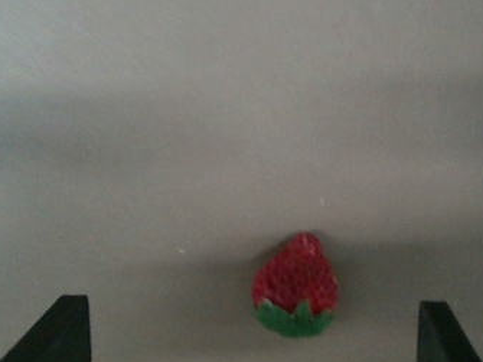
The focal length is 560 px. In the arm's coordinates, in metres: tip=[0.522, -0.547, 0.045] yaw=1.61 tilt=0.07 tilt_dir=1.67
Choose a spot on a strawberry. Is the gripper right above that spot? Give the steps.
Strawberry: pixel (296, 294)
Going straight down, the gripper lands at: (254, 279)
Offset right in the picture ≈ 0.015 m
Offset up in the picture ≈ -0.004 m
Picture right, in the arm's axes = (cos(yaw), sin(yaw)) = (cos(1.61), sin(1.61)) = (-0.039, 0.999)
Picture up, in the arm's axes = (-sin(yaw), cos(yaw)) = (-0.999, -0.039)
Move = offset right × picture right + offset up × picture up = 0.015 × (-0.039, 0.999) + (-0.004) × (-0.999, -0.039) = (0.003, 0.015) m
New position = tip + move = (0.522, -0.547) + (0.003, 0.015) = (0.525, -0.532) m
Length of the move = √(0.003² + 0.015²) = 0.015 m
Lined up (within 0.02 m)? 0.015 < 0.02, so yes
